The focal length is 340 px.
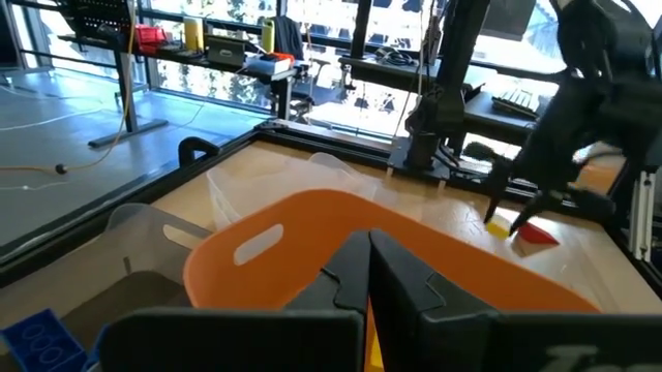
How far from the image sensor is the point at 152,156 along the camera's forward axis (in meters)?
2.552

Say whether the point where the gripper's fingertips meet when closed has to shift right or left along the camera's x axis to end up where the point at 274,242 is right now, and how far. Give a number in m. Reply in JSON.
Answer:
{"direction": "left", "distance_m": 0.067}

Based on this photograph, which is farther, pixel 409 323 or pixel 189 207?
pixel 189 207

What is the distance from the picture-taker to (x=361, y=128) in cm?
327.4

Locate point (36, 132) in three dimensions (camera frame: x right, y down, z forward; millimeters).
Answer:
(-2379, -447, 2648)

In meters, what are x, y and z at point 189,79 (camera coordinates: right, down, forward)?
(-1.593, -1.211, 3.676)

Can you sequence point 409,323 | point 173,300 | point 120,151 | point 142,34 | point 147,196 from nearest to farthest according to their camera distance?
point 409,323 < point 173,300 < point 147,196 < point 142,34 < point 120,151

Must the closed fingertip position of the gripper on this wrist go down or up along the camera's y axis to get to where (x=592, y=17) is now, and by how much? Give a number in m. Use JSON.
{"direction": "up", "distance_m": 0.219}

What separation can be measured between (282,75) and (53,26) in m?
3.258

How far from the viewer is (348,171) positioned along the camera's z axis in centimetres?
54.0

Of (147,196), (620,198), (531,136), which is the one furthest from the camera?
(620,198)

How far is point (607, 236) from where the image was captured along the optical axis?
607mm

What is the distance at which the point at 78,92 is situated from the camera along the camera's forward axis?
11.975ft

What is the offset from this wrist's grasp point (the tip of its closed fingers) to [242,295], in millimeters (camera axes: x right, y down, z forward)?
(-92, 76, 188)

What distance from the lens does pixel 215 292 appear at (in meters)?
0.260

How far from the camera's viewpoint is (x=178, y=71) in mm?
3683

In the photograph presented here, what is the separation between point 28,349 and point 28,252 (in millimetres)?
143

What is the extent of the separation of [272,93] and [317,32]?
3.660 feet

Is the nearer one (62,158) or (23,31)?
(62,158)

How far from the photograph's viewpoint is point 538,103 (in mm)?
1179

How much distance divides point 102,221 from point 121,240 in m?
0.096

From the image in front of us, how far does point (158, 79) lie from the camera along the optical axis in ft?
12.407

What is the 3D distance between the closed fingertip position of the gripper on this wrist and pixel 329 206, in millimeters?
242

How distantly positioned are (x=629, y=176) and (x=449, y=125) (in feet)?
1.102

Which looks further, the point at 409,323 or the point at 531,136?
the point at 531,136

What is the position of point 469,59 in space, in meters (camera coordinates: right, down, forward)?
(0.241, -0.231, 0.594)

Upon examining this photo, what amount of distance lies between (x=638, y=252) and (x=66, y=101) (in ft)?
14.501
